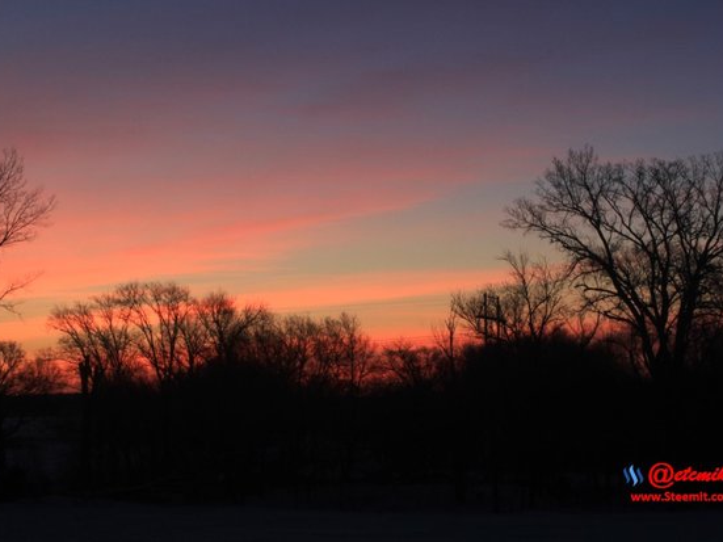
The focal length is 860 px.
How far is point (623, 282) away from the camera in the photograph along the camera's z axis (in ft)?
125

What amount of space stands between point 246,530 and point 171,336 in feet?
175

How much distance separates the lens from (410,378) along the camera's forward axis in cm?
6444

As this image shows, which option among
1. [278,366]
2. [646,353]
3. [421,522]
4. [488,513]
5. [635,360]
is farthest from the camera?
[278,366]

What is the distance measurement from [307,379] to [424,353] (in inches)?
423

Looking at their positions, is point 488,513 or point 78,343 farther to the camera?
point 78,343

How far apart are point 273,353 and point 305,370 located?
430 centimetres

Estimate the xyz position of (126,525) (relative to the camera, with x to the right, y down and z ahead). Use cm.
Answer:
(-634, 688, 2334)

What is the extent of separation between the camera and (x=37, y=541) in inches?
763

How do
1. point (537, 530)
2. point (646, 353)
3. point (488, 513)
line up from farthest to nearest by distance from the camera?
point (646, 353)
point (488, 513)
point (537, 530)

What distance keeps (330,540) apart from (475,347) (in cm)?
4879

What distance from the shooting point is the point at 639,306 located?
125 ft

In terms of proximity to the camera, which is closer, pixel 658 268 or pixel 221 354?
pixel 658 268

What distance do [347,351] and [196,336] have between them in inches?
558

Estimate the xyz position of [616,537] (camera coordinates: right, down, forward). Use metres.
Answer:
(5.71, 5.98, 19.41)

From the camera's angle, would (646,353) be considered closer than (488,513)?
No

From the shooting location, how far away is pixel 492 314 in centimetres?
6063

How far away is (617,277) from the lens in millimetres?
38197

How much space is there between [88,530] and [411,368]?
45045 millimetres

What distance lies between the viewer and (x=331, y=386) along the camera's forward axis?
229 ft

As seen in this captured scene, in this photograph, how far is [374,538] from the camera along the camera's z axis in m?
19.5

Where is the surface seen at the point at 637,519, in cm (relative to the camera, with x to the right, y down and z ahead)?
(782, 704, 2455)

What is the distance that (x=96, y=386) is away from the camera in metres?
56.7
